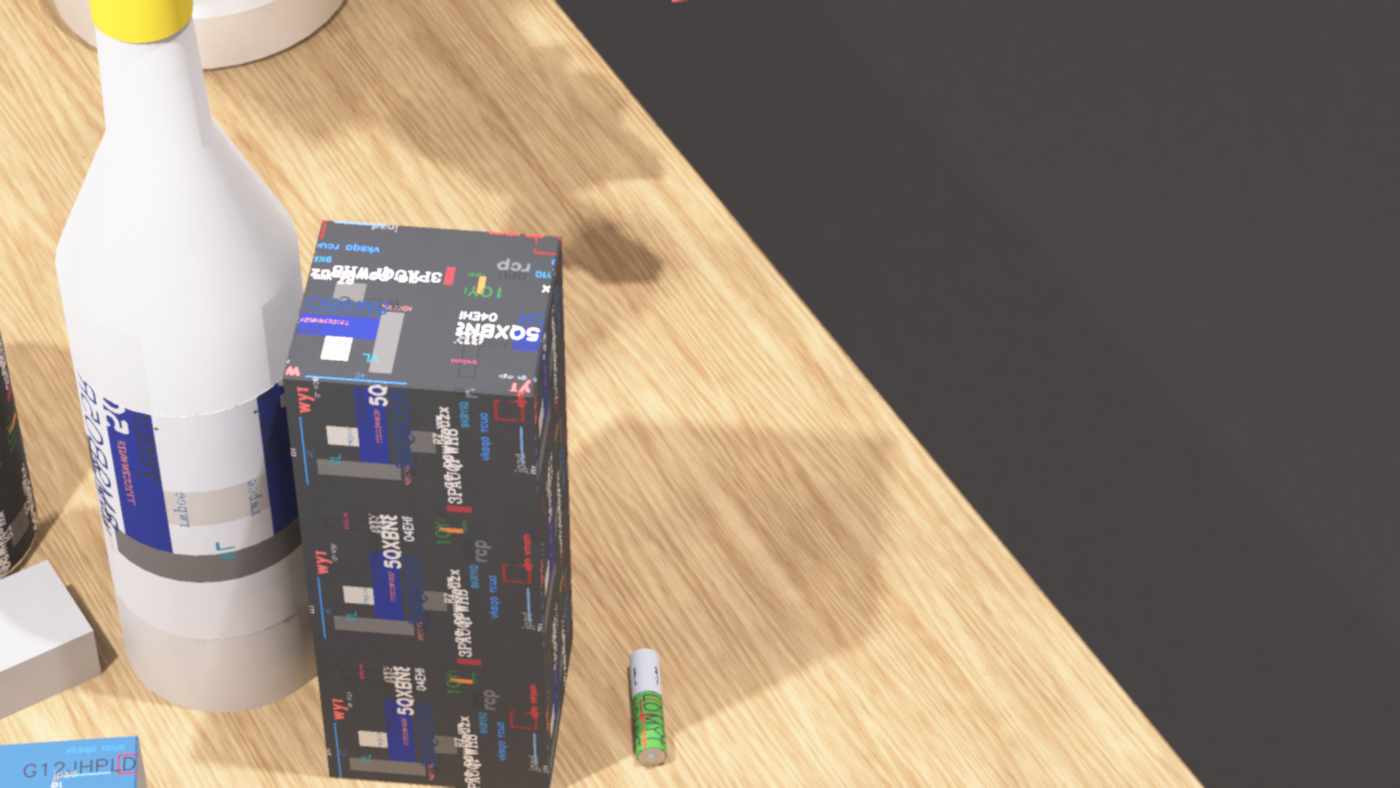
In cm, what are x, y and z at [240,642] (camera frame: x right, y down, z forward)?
(-15.6, 8.5, 113.4)

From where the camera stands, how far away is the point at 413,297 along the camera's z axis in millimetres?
1022

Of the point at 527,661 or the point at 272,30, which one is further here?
the point at 272,30

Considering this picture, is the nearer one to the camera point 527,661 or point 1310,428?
point 527,661

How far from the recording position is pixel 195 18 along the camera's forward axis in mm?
1370

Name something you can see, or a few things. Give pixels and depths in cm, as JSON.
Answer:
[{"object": "box", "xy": [435, 501], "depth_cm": 103.2}]

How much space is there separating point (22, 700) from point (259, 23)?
13.68 inches

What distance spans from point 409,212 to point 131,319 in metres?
0.321

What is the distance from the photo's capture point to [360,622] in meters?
1.078

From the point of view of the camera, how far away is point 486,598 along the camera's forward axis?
1064mm

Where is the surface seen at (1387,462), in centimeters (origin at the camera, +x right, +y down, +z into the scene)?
(47.1, 4.7, 228.6)

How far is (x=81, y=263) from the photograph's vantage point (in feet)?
3.376

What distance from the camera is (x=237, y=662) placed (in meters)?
1.141

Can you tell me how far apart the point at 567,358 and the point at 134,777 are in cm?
29.6

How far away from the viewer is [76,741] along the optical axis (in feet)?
3.473

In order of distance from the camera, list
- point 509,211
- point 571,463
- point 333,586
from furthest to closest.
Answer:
point 509,211 → point 571,463 → point 333,586

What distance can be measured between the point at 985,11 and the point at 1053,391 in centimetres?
41.3

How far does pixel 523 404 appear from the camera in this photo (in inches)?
39.25
